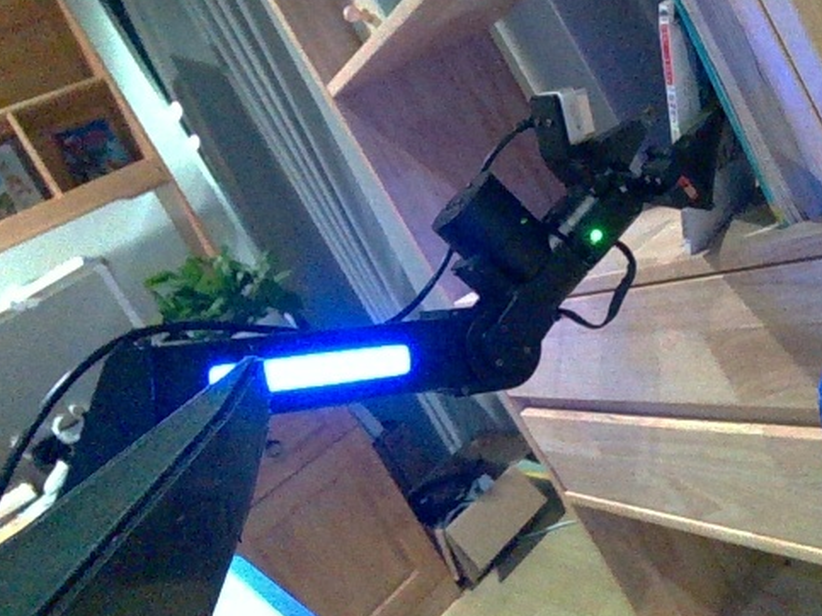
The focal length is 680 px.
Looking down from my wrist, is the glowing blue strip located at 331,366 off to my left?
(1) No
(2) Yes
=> 2
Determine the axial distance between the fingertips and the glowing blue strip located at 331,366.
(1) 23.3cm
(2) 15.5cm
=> 1
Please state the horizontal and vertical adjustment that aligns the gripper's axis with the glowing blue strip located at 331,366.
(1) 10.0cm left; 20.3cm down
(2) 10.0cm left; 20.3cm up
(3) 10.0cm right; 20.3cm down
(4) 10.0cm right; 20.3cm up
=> 1
